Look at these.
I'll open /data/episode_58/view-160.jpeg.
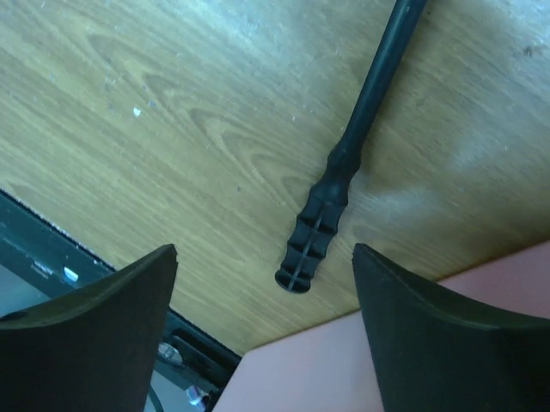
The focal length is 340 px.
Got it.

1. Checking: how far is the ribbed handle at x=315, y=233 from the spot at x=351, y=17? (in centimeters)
I get 10.0 cm.
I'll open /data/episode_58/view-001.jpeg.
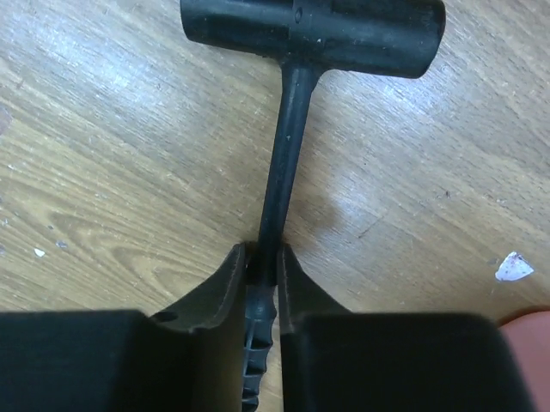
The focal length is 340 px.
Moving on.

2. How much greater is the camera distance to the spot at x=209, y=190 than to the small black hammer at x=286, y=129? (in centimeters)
Roughly 2.5 cm farther from the camera.
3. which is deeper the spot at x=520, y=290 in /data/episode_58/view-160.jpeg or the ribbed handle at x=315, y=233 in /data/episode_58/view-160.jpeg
That's the ribbed handle at x=315, y=233 in /data/episode_58/view-160.jpeg.
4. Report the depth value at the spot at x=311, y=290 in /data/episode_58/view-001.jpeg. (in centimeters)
The depth is 9.2 cm.
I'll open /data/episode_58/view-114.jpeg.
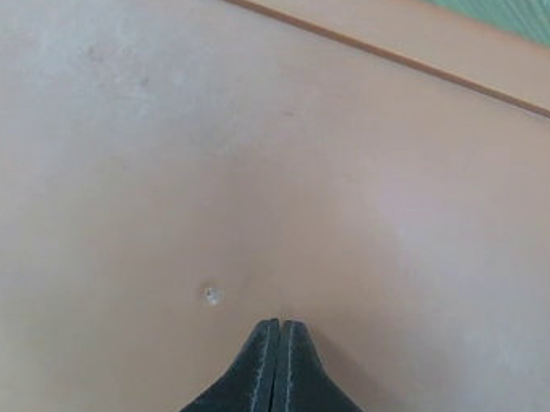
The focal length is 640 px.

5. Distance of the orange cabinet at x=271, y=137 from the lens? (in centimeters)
Roughly 13.7 cm.
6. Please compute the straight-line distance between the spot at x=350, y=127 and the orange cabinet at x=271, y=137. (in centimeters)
Just about 1.7 cm.
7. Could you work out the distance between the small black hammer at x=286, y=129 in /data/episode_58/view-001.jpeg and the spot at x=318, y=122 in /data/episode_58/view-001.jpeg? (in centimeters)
roughly 1.7 cm
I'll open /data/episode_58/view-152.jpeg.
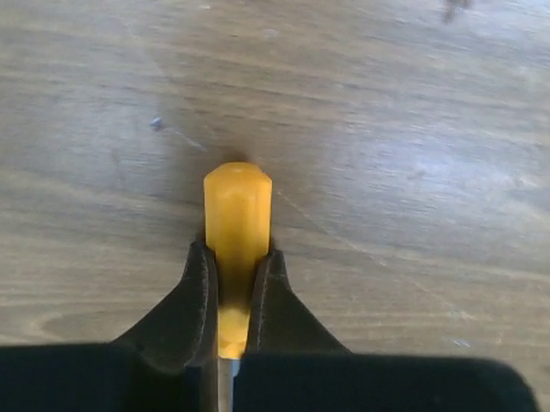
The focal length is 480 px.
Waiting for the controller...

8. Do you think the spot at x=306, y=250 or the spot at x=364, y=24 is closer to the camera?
The nearer one is the spot at x=364, y=24.
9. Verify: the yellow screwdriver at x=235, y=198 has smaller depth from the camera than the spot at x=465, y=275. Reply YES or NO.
YES.
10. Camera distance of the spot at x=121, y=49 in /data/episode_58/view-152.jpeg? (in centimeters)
That's 11.5 cm.
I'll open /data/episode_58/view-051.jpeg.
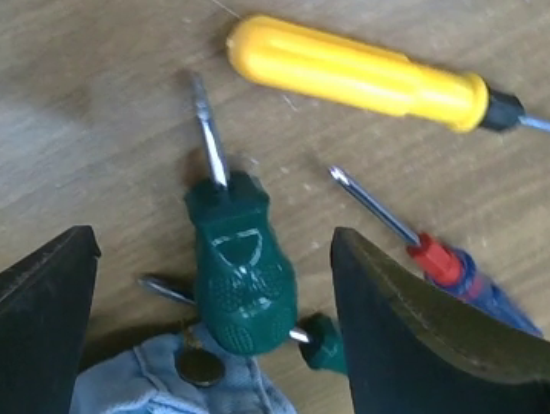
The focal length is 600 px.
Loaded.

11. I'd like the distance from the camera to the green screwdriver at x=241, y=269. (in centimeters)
It's 18.4 cm away.
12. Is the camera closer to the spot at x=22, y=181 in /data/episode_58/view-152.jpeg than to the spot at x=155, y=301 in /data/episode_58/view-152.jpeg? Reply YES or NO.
YES.
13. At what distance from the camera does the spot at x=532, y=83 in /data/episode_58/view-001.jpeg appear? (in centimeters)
11.6 cm or so.
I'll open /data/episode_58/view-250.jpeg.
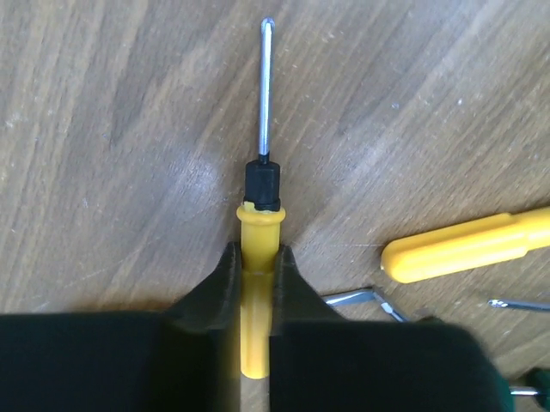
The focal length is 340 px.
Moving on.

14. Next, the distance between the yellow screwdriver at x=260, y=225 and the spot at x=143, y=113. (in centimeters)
Approximately 6.0 cm.
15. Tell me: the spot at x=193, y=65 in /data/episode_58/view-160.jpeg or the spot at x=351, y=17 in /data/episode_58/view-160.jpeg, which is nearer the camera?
The spot at x=351, y=17 in /data/episode_58/view-160.jpeg sits closer.
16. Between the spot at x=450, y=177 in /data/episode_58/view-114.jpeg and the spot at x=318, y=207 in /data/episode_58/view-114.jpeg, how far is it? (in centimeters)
Looks like 2.9 cm.
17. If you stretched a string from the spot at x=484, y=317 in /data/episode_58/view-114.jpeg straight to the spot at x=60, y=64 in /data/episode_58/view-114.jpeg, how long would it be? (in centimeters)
It comes to 10.6 cm.
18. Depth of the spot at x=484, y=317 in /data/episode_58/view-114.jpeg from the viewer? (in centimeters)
13.6 cm.
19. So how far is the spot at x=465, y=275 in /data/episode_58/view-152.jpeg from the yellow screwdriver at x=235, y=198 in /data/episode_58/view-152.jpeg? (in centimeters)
They're about 8.5 cm apart.
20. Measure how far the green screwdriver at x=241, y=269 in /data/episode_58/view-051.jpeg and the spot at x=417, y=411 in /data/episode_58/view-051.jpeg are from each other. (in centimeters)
That's roughly 10.6 cm.
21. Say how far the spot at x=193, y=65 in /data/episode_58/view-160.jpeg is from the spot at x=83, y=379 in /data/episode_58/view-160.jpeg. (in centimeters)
The distance is about 13.9 cm.
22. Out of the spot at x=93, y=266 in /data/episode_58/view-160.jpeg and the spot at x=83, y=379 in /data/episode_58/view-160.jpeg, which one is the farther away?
I think the spot at x=93, y=266 in /data/episode_58/view-160.jpeg.
